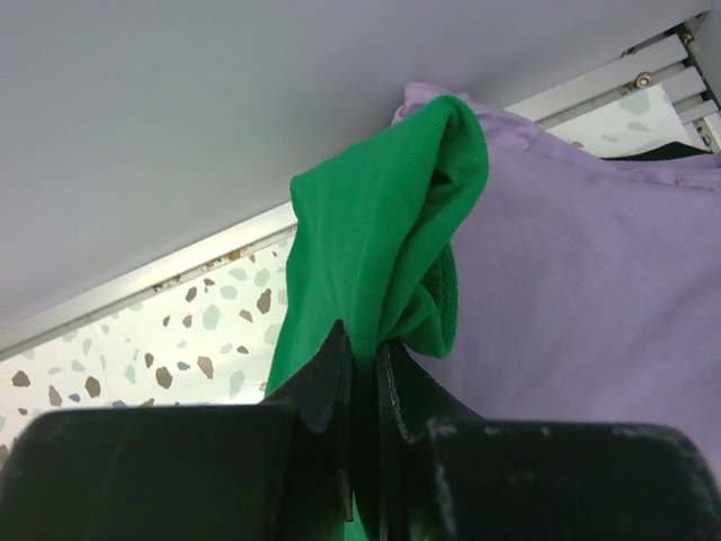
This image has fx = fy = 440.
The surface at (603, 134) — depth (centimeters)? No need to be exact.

33

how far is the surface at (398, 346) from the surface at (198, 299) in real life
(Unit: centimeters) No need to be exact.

30

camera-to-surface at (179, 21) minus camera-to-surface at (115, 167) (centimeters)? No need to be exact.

-7

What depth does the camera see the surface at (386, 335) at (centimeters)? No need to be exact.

12

